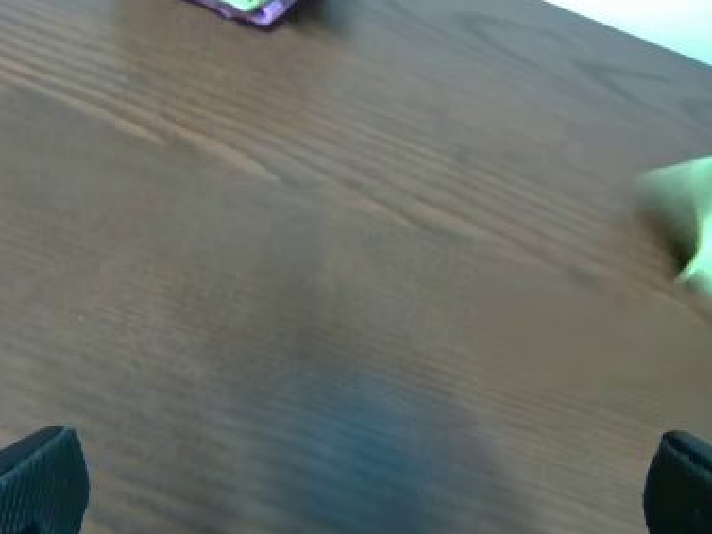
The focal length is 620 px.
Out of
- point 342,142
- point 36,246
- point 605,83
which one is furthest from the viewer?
point 605,83

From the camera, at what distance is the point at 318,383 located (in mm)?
248

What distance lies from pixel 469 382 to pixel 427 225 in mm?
91

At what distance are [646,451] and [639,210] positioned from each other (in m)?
0.174

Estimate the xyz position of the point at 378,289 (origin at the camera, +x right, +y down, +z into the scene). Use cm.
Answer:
(1.1, 1.0, 28.7)

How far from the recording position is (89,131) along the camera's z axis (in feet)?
0.973

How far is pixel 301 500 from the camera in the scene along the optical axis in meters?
0.217

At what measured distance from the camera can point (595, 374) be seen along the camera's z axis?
0.962 ft

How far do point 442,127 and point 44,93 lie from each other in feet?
0.740

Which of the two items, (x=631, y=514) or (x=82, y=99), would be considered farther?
(x=82, y=99)

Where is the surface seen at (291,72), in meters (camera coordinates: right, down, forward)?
(-0.039, -0.120, 0.374)

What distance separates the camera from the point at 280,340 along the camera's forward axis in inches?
10.05

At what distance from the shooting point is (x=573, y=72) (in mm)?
487

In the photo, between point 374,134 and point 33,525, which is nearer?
point 33,525

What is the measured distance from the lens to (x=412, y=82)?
0.407m

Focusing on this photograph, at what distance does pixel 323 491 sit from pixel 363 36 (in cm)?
31.7

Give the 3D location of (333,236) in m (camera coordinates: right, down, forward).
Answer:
(-0.011, -0.015, 0.299)

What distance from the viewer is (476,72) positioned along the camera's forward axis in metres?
0.439

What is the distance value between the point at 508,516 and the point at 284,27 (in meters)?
0.323

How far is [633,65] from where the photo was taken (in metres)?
0.529

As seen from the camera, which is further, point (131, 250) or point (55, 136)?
point (55, 136)

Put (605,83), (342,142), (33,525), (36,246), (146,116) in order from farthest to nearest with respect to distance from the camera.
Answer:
(605,83), (342,142), (146,116), (36,246), (33,525)

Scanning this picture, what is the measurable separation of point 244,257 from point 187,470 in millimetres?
98
